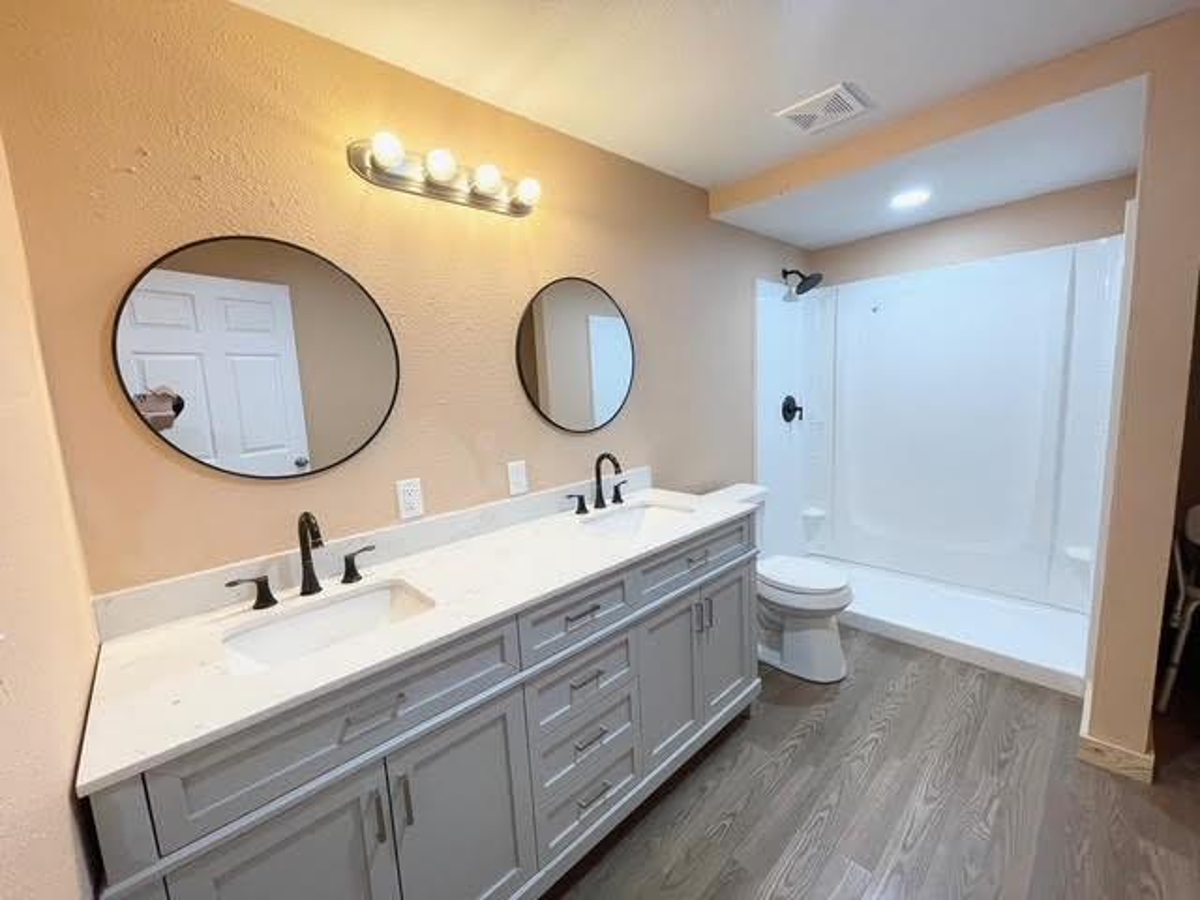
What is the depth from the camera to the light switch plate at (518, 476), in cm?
185.0
